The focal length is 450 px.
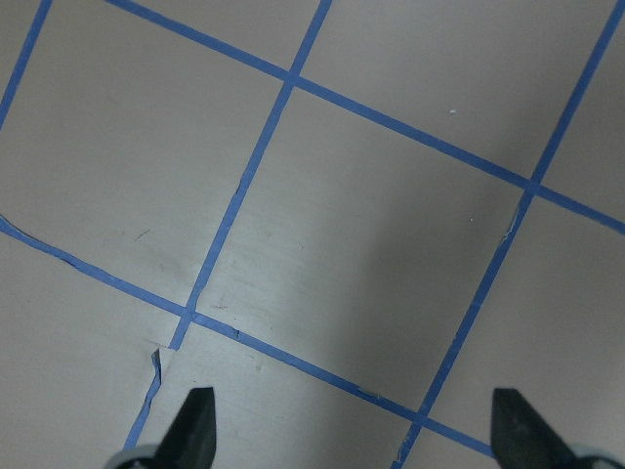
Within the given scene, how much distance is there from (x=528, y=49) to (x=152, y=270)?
1.330 ft

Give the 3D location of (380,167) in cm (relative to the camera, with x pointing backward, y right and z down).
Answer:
(-42.1, 5.9, -6.2)

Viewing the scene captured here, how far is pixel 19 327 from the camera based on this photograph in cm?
44.1

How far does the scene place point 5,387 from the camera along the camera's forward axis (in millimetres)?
444

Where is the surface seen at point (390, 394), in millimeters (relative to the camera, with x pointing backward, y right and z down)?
(-430, 70, 153)

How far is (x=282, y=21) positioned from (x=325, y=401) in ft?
1.180

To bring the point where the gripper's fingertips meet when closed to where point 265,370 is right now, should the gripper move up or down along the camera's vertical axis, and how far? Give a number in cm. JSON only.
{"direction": "down", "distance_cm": 7.3}

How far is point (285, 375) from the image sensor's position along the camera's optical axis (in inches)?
17.06

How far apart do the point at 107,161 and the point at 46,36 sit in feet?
0.432

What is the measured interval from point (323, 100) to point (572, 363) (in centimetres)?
34.0

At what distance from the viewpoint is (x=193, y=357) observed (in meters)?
0.436

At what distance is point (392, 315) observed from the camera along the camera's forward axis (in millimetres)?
427

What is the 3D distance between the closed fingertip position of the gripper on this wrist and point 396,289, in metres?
0.272

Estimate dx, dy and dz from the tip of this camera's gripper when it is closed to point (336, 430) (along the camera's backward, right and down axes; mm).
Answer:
(-273, 7, 131)

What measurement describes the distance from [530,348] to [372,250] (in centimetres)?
17.4

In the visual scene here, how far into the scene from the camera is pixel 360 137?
1.378ft

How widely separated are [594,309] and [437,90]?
25.0cm

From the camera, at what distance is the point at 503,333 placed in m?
0.424

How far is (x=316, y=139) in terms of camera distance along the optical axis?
16.60 inches

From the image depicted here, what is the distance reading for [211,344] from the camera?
1.425 ft

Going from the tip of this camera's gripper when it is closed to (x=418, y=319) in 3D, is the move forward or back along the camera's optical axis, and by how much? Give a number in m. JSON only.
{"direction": "forward", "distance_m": 0.266}

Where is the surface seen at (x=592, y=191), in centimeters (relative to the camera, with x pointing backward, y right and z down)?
(-41.4, 25.3, -3.9)
